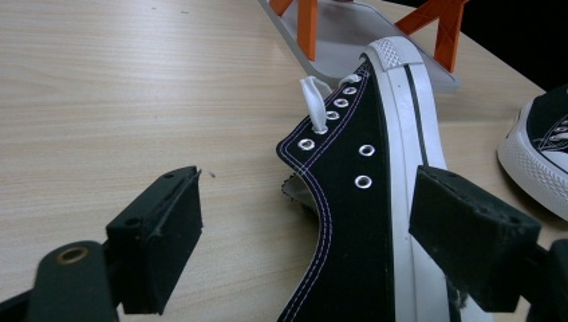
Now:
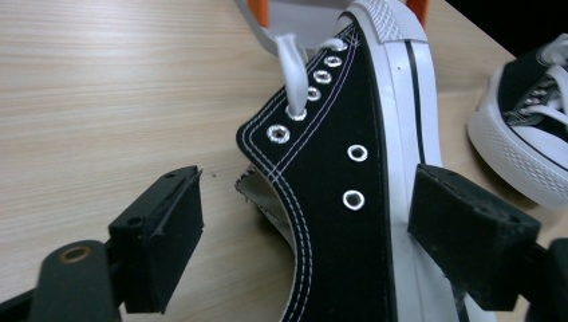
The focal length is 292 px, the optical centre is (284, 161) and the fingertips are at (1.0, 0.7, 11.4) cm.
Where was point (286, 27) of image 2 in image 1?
[330, 62]
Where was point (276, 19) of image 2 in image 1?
[322, 55]
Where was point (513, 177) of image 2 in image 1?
[543, 196]
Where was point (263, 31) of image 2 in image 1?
[310, 64]
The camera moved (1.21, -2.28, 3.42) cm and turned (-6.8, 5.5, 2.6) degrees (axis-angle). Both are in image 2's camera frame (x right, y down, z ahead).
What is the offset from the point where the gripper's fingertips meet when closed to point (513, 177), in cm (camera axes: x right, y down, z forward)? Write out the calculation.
In image 1: (543, 196)
Lens distortion: small
Without the rotation = (543, 196) rotated by (6.8, -5.5, -2.6) degrees = (496, 150)
Disparity in y = 150 - 177 = -27 px
Pixels from centre = 150 - 161 = -11 px
Depth = (focal length * move down - pixels from centre * move ahead) / disparity = (292 * (-2.28) - (-11) * 3.42) / (-27) = (-665.76 - (-37.62)) / (-27) = -628.14 / (-27) = 23.3 cm
Right of the camera ≈ 18.5 cm
Down from the camera ≈ 1.3 cm
Offset = (right, down, depth) - fingertips = (18.5, 1.3, 23.3) - (1.0, 0.7, 11.4) = (17.5, 0.6, 11.9) cm
If I closed now, would that point be between the fingertips? no
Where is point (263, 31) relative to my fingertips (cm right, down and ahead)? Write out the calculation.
In image 1: (310, 64)
Lens distortion: small
Without the rotation = (310, 64) rotated by (6.8, -5.5, -2.6) degrees = (277, 24)
Disparity in x = 277 - 263 = 14 px
Pixels from centre = 277 - 284 = -7 px
Depth = (focal length * move right - pixels from centre * move ahead) / disparity = (292 * 1.21 - (-7) * 3.42) / 14 = (353.32 - (-23.94)) / 14 = 377.26 / 14 = 26.9 cm
Right of the camera = (x - centre x) * depth / focal length = (263 - 284) * 26.9 / 292 = -1.9 cm
Down from the camera = (y - centre y) * depth / focal length = (31 - 161) * 26.9 / 292 = -12.0 cm
Offset = (right, down, depth) - fingertips = (-1.9, -12.0, 26.9) - (1.0, 0.7, 11.4) = (-2.9, -12.7, 15.5) cm
If I closed now, would that point be between the fingertips? no
